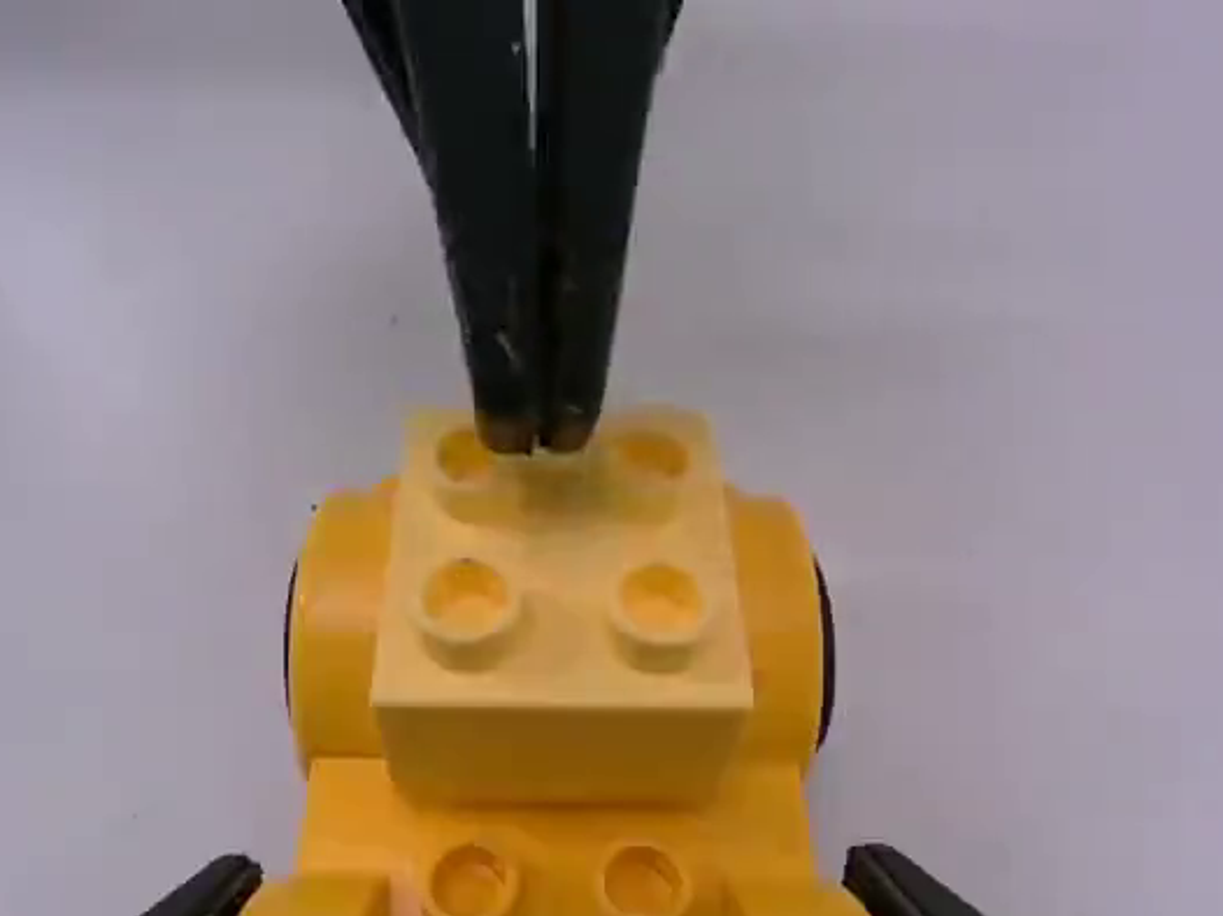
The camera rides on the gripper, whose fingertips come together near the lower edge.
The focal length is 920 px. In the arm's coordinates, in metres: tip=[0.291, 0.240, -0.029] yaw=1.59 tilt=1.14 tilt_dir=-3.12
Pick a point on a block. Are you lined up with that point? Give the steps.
Block: pixel (563, 640)
Spot straight below the gripper: (558, 903)
Offset right in the image ≈ 0.001 m
Offset up in the image ≈ 0.013 m
Image right, in the arm's axes = (cos(yaw), sin(yaw)) = (cos(1.59), sin(1.59)) = (-0.019, 1.000)
Image up, in the arm's axes = (-sin(yaw), cos(yaw)) = (-1.000, -0.019)
Move = offset right × image right + offset up × image up = 0.001 × (-0.019, 1.000) + 0.013 × (-1.000, -0.019) = (-0.013, 0.001) m
New position = tip + move = (0.291, 0.240) + (-0.013, 0.001) = (0.278, 0.241) m
Distance to move = √((-0.013)² + 0.001²) = 0.013 m
Lined up (within 0.02 m)? 0.013 < 0.02, so yes
